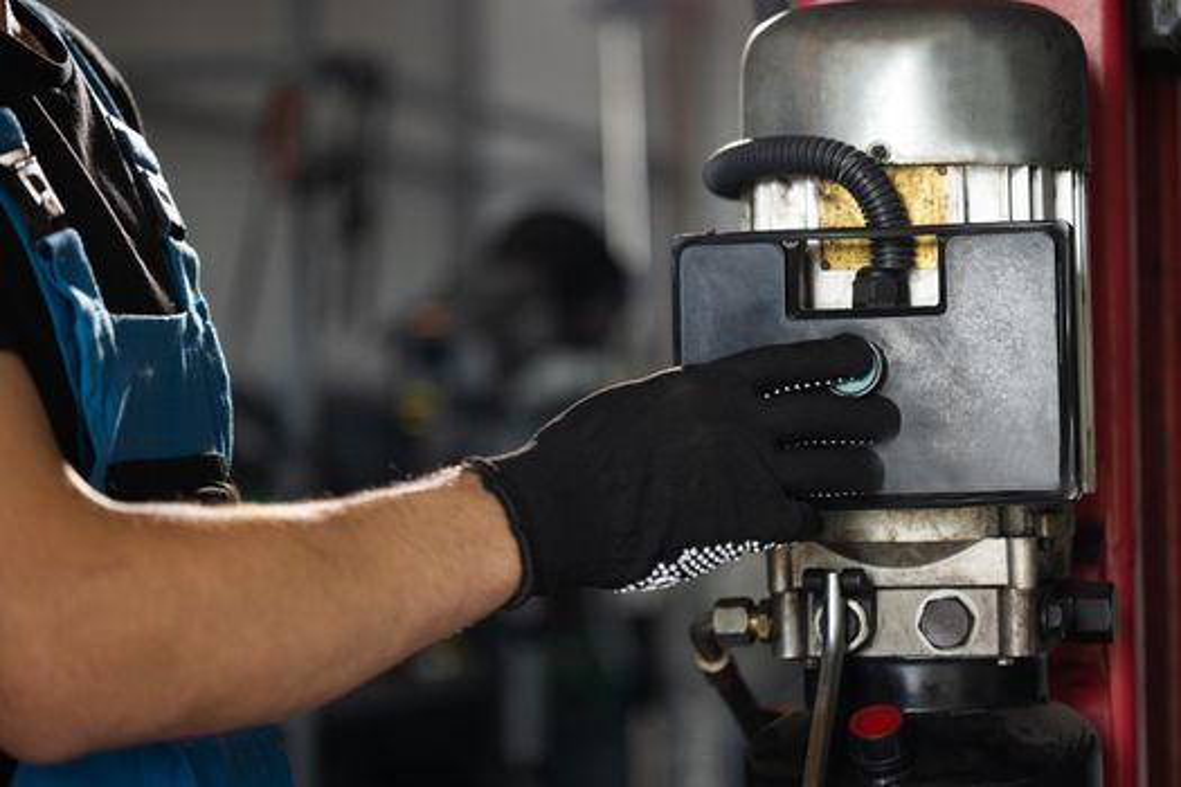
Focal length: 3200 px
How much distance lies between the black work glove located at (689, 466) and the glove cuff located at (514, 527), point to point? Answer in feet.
0.3 ft.

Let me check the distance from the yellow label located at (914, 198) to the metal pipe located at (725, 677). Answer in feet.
1.0 ft.

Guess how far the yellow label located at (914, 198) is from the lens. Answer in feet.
5.3 ft.

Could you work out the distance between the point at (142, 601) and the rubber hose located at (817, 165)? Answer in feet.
1.3 ft.

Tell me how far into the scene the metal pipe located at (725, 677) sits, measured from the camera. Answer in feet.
5.7 ft.

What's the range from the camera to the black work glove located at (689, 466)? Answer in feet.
5.2 ft.

